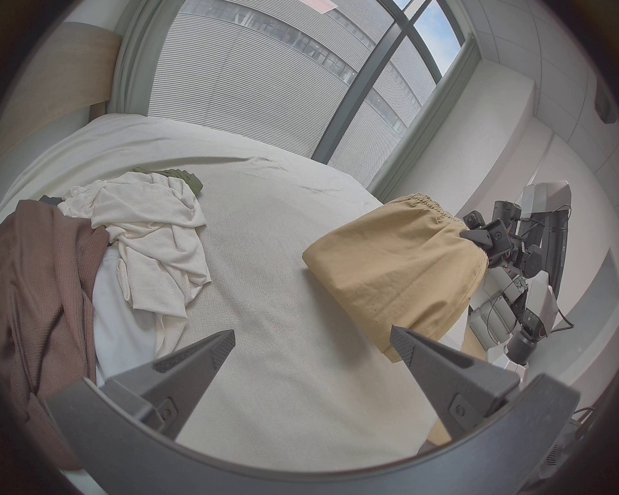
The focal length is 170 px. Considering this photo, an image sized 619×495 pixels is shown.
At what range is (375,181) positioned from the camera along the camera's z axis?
168.7 centimetres

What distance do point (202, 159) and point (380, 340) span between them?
23.40 inches

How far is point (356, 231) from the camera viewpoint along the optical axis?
259mm

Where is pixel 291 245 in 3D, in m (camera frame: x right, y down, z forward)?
(-0.037, -0.005, 0.343)

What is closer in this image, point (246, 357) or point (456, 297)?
point (456, 297)

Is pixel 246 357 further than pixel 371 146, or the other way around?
pixel 371 146

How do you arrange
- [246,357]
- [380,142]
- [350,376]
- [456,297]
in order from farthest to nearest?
[380,142] → [350,376] → [246,357] → [456,297]

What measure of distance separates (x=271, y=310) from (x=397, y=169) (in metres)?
1.986

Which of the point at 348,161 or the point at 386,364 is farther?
the point at 348,161

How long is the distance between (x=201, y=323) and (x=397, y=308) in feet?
0.737

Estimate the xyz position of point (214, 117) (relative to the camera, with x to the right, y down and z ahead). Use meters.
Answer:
(-0.613, -0.844, 0.818)

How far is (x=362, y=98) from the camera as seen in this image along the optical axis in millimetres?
1009

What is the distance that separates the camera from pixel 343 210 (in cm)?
64.5

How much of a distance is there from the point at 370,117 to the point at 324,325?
1672mm

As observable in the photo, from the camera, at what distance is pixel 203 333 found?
15.7 cm

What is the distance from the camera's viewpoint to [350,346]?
0.233 metres

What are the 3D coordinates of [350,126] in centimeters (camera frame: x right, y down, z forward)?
(35.0, -103.3, 120.5)

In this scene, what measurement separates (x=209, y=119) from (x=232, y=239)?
109.8cm

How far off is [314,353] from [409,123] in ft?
6.961

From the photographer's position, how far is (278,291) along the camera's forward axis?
9.81 inches

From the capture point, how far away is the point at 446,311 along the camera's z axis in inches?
5.20

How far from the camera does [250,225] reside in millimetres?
324

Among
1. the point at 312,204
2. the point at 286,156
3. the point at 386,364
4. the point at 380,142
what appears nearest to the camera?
the point at 386,364
